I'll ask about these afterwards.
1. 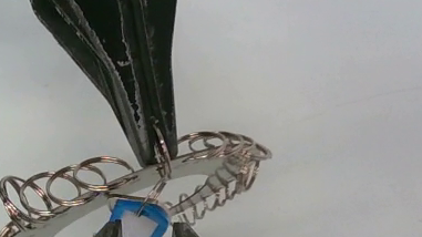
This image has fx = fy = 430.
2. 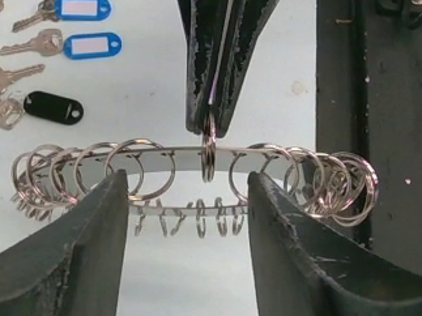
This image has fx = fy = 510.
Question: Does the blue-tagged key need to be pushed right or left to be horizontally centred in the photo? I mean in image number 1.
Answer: right

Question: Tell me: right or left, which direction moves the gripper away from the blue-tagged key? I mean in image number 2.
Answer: right

